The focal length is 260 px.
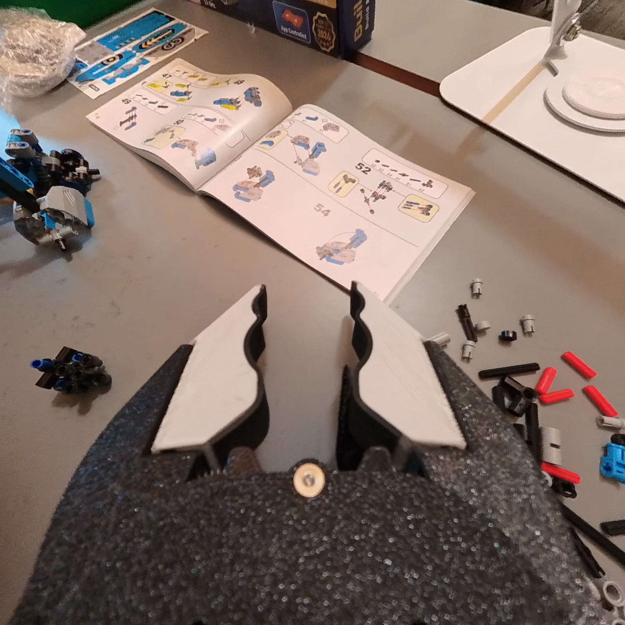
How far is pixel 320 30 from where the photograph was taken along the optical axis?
10.84 inches

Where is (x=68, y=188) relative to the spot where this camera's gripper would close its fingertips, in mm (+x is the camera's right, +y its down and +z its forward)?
(-192, -83, 55)

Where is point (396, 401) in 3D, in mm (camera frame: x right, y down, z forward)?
(23, 24, 71)

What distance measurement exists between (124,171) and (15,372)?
0.607 feet

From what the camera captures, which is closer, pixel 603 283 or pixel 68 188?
pixel 603 283

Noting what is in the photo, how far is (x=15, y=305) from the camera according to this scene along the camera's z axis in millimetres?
192

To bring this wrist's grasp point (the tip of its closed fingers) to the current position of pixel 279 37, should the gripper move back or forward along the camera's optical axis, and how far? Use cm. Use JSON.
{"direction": "forward", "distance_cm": 16.2}

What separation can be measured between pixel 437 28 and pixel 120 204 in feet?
1.267

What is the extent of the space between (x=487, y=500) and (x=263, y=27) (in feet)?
1.570

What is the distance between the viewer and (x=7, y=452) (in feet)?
0.497

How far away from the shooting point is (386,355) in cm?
8.6

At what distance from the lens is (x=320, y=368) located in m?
0.157

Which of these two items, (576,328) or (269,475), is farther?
(576,328)

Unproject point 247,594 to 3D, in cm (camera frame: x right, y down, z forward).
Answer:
(-1.0, 4.2, 3.9)

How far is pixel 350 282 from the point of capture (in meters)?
0.175

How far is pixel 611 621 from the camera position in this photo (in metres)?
0.102

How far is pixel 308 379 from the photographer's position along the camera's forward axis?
6.11 inches

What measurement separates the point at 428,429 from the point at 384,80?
0.335 metres

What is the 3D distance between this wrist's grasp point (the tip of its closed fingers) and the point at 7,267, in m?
0.247

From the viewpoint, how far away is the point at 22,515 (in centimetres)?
13.8

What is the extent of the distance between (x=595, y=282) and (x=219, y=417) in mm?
228

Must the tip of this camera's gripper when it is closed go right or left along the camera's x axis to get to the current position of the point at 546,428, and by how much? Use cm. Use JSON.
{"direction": "right", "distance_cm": 11.7}

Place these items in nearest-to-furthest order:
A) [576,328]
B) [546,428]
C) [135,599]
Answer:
[135,599]
[546,428]
[576,328]

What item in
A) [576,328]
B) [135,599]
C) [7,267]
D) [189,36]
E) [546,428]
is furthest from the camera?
[189,36]

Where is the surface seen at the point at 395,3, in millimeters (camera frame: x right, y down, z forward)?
(103, -383, 324)

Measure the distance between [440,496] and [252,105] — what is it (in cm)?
29.9

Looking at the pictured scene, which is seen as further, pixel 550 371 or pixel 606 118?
pixel 606 118
